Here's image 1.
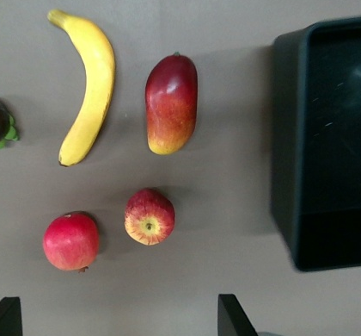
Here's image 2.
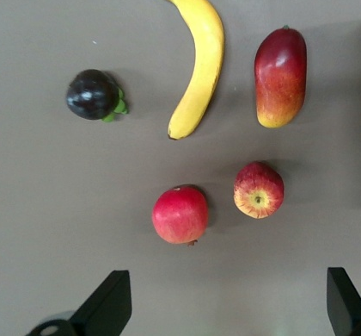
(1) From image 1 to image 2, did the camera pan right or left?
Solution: left
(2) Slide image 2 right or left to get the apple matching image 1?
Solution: left
